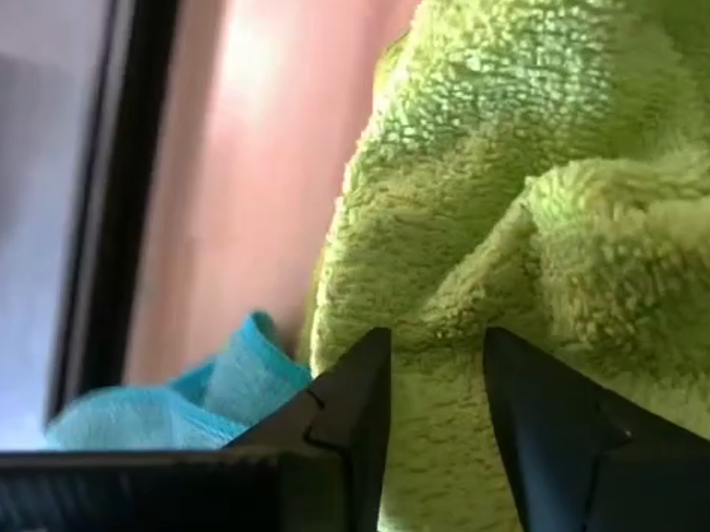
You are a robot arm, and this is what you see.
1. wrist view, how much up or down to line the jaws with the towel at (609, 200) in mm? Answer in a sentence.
Move 36 mm up.
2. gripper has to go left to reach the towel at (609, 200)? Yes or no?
no
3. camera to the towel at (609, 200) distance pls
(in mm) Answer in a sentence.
It's 91 mm away.
